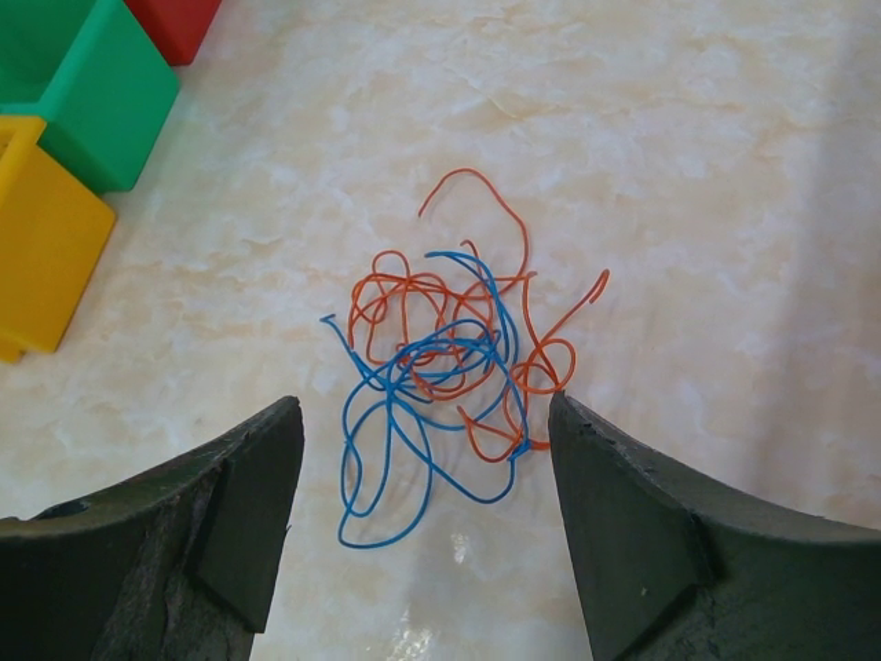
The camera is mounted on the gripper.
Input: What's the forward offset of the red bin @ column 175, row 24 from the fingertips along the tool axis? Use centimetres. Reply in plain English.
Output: Something like 34.6 centimeters.
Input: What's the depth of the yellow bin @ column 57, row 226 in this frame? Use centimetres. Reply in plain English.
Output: Depth: 31.1 centimeters.
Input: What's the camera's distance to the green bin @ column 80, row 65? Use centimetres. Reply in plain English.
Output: 31.2 centimeters.
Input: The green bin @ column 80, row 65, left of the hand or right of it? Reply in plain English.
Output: Left, no doubt.
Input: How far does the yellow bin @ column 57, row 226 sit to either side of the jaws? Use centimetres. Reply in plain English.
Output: Maybe 21.9 centimeters left.
